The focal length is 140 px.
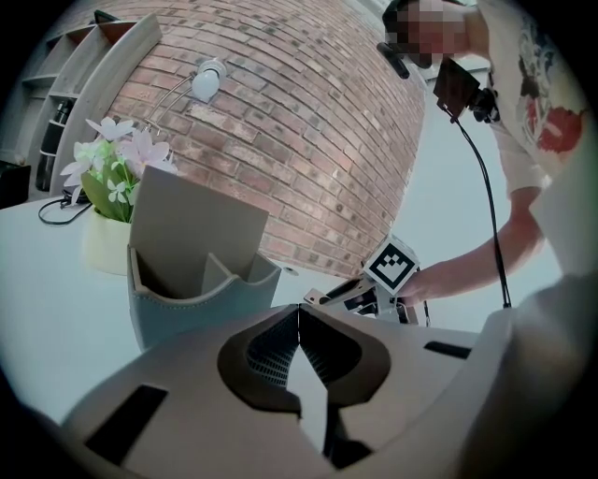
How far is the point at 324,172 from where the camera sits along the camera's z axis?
1.643 ft

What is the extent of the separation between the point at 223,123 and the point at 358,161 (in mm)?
532

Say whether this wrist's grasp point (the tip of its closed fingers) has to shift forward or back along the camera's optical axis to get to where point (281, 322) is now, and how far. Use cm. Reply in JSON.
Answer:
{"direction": "back", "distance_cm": 2.6}

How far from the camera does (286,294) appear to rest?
1.060ft

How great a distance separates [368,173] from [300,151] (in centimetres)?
35.3

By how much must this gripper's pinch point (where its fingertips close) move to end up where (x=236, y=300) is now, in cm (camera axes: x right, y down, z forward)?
(-6.6, 0.7, 1.2)

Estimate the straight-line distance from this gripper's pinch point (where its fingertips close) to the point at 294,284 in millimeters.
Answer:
300

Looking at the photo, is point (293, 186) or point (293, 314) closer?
point (293, 314)

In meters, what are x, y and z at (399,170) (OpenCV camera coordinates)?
(0.591, -0.388, 0.676)

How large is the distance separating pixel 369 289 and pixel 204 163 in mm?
505

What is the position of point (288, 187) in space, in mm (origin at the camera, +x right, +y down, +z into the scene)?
(-34, -169, 464)

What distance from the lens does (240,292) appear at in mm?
124

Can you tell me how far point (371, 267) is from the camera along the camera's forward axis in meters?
0.195

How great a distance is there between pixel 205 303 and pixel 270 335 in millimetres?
57

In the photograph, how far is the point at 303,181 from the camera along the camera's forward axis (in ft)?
1.570

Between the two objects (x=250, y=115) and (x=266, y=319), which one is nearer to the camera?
(x=266, y=319)

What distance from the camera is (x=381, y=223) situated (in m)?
0.726

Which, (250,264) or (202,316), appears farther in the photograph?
(250,264)

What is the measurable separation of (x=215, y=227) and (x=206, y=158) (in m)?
0.348

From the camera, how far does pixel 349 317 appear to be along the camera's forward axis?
0.084 metres

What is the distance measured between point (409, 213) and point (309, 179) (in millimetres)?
666

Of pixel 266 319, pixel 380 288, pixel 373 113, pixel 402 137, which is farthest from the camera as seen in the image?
pixel 402 137

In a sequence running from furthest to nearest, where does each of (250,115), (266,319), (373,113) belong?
1. (373,113)
2. (250,115)
3. (266,319)

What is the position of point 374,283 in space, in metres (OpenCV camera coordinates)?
(0.116, 0.071, 0.195)

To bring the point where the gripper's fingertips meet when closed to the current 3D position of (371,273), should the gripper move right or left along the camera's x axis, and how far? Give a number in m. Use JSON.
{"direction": "right", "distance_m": 0.102}

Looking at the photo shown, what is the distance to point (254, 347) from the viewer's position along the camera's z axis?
0.059 m

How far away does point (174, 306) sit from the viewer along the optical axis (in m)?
0.067
